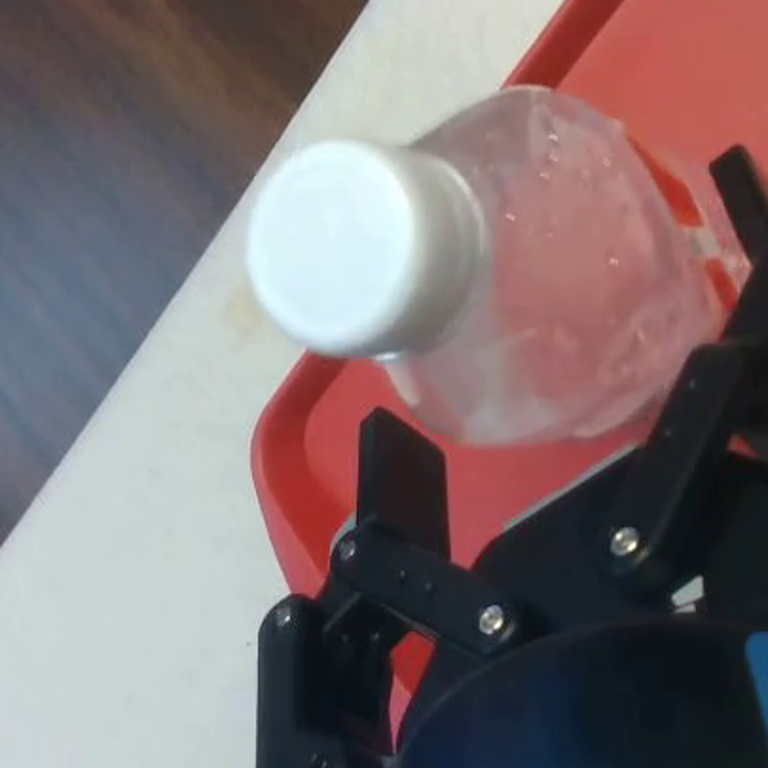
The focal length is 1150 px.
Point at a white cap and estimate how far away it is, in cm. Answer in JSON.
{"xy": [368, 241], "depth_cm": 16.5}
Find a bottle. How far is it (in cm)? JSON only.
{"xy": [531, 277], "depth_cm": 19.0}
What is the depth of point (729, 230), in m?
0.275
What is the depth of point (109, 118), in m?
0.513
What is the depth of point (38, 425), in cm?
55.1
